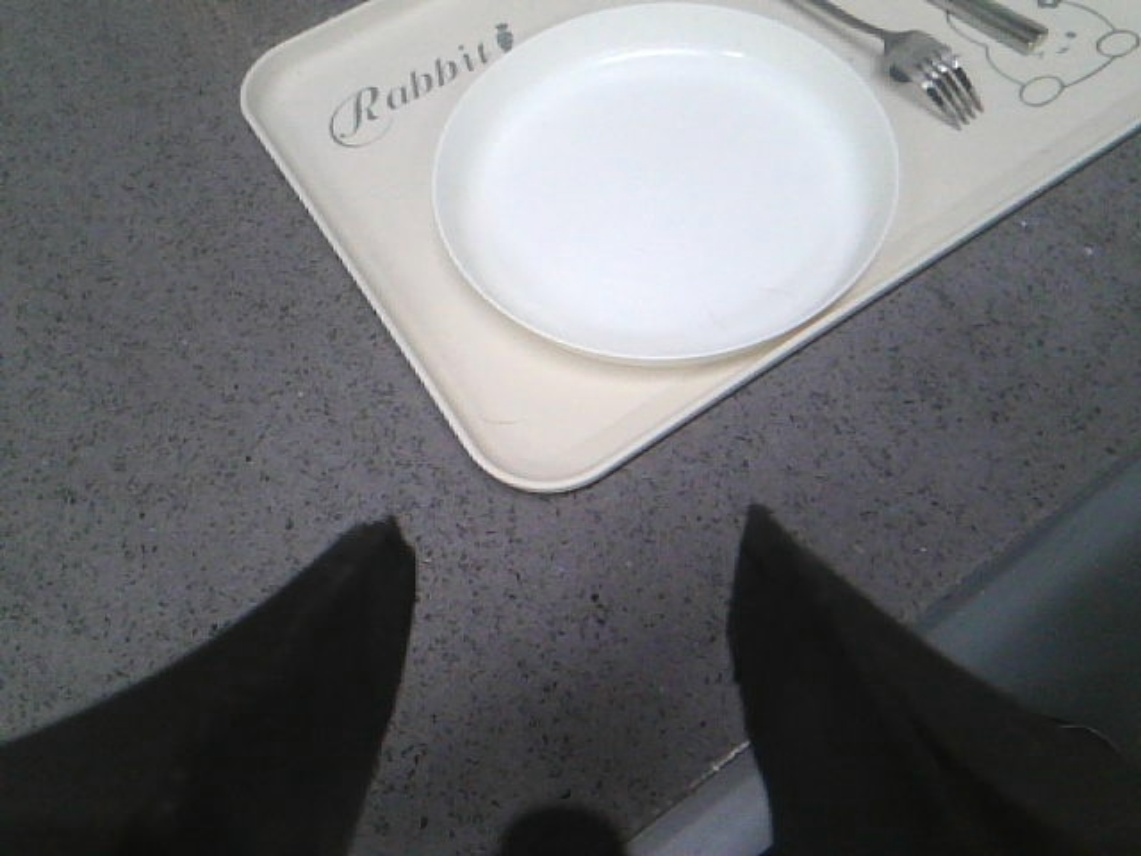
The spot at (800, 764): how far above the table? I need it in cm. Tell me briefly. Its height is 18.2 cm.
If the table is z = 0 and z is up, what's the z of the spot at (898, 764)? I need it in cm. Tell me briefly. It's 20.5 cm up.
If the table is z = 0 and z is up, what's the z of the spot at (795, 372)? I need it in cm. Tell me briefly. Its height is 0.0 cm.
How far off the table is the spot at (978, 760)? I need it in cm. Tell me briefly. It's 21.2 cm up.
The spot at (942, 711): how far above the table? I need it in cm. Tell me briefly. It's 20.6 cm up.
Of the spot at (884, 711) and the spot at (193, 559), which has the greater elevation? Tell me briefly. It's the spot at (884, 711).
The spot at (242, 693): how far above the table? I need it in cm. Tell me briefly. Its height is 21.2 cm.
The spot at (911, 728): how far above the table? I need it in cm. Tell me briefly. Its height is 20.7 cm.
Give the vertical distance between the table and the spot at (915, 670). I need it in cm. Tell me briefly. It's 20.0 cm up.
